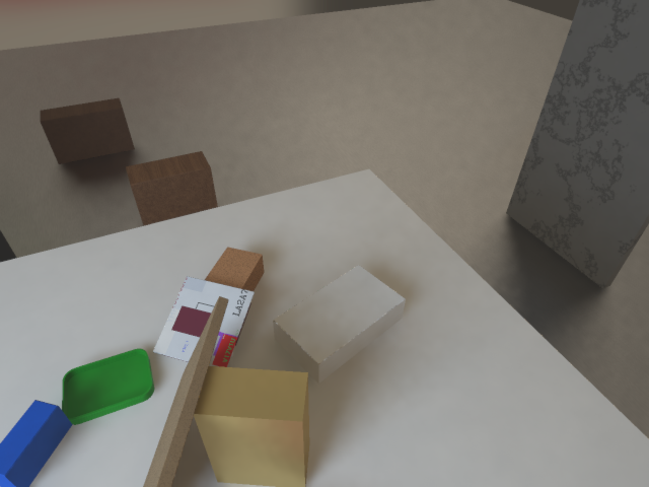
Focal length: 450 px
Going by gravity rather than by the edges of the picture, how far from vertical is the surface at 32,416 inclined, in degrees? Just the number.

90

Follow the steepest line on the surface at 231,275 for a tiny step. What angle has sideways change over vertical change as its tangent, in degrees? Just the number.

90

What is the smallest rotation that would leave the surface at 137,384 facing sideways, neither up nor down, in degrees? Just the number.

90

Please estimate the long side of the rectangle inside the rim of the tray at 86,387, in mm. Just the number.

85

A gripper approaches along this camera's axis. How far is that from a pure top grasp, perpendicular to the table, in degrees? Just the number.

49

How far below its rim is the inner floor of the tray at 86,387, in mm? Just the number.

9

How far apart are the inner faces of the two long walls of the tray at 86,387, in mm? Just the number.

61

